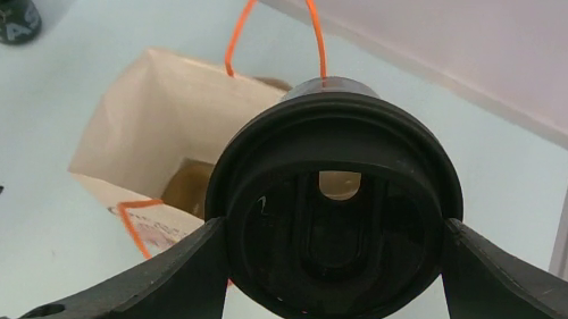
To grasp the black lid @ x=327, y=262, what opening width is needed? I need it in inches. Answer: Around 3.0 in
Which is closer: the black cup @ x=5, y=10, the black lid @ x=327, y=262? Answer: The black lid
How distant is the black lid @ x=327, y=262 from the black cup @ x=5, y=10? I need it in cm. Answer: Around 58.1 cm
